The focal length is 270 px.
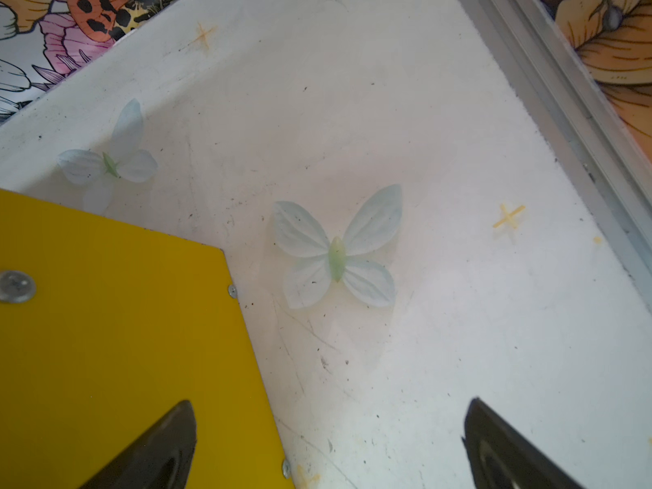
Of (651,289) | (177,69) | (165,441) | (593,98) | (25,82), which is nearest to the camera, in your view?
(165,441)

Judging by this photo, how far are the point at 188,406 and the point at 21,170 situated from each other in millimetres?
367

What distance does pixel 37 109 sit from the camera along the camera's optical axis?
30.5 centimetres

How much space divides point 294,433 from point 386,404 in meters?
0.072

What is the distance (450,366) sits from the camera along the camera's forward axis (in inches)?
7.21

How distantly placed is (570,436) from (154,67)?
0.437 meters

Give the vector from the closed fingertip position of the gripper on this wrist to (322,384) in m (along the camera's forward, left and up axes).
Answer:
(0.107, 0.003, -0.042)

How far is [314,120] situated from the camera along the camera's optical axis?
0.768 feet

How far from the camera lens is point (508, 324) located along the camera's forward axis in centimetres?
18.0

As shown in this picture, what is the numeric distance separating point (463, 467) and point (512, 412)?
47 mm

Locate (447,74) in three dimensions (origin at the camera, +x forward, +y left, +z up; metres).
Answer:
(0.216, -0.094, 0.122)

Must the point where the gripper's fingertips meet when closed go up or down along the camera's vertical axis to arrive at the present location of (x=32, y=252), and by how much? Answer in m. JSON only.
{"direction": "up", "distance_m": 0.052}

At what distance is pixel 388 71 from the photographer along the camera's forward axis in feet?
0.746

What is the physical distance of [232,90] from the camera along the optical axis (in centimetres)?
25.5

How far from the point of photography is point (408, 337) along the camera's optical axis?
0.628 ft

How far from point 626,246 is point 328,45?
0.851ft

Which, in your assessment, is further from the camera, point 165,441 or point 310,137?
point 310,137

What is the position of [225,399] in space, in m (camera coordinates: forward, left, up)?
(0.166, 0.062, -0.090)

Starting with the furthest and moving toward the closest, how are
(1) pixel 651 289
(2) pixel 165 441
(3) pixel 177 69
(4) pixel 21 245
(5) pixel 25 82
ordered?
(5) pixel 25 82 → (3) pixel 177 69 → (1) pixel 651 289 → (4) pixel 21 245 → (2) pixel 165 441

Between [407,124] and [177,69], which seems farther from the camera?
[177,69]

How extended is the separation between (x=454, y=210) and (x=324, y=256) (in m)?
0.100

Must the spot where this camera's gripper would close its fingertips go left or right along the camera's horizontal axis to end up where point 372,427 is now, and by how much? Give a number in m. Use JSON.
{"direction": "right", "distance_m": 0.033}

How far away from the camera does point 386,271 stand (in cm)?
20.2

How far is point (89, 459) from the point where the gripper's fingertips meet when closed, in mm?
86

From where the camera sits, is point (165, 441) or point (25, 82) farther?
point (25, 82)

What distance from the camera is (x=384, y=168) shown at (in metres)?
0.215

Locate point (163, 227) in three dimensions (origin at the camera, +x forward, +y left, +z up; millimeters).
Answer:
(247, 145, 13)
